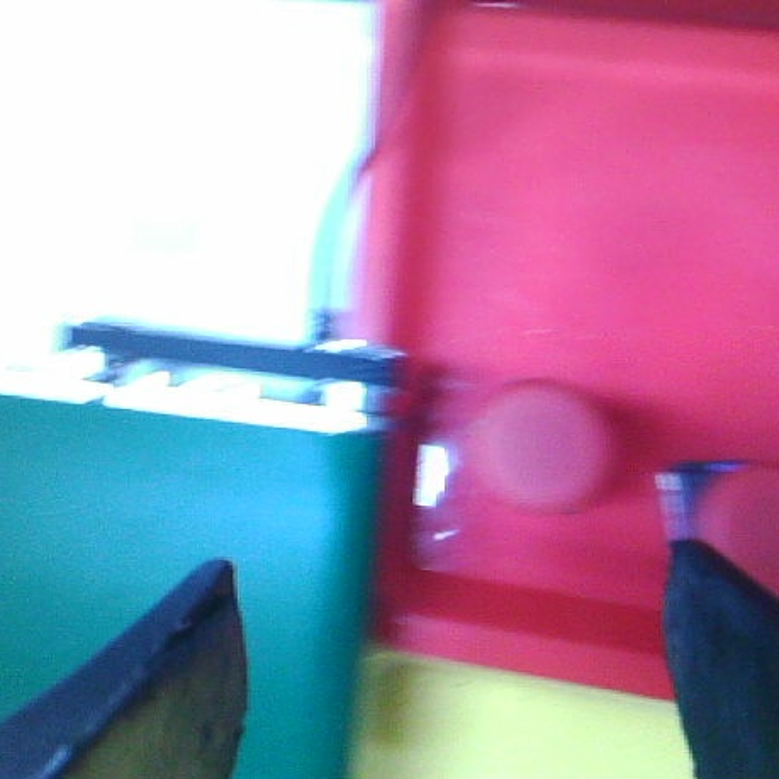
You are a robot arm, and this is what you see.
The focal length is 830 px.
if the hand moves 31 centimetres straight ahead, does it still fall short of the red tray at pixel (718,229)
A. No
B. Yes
A

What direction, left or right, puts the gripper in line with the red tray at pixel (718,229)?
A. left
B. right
B

